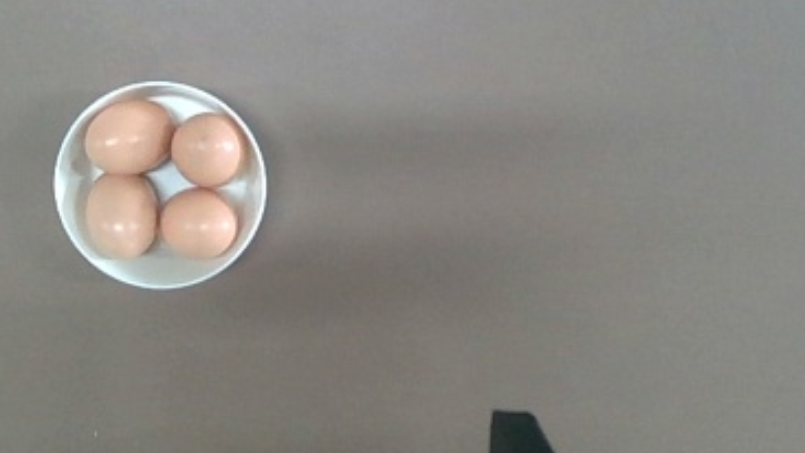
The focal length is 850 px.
Operator: The orange-brown egg at 119,210 — how wide is it in reality (inches)?
Robot: 1.5 in.
Operator: The bowl — how wide is it in reality (inches)?
Robot: 4.7 in.
Operator: Not the pixel distance, the real one: how far is the orange-brown egg at 119,210 from the bowl at 159,269 (inches)?
Robot: 1.7 in.
